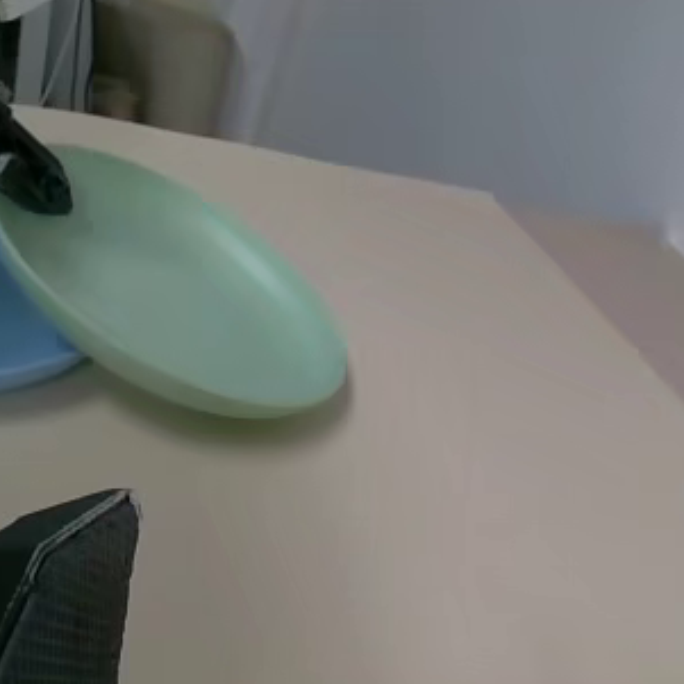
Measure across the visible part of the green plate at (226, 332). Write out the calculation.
True span: about 16.8 cm
Edges: (62, 218), (323, 400)
Span in pixels = sqrt((323 - 62)^2 + (400 - 218)^2) = 318 px
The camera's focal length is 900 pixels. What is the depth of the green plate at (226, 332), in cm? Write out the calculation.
Distance = focal length * true span / span in pixels = 900 * 16.8 / 318 = 47.5 cm
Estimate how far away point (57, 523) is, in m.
0.084
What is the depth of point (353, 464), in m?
0.427
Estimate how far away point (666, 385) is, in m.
0.618
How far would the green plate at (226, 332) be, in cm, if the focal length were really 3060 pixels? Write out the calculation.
Distance = focal length * true span / span in pixels = 3060 * 16.8 / 318 = 161.7 cm
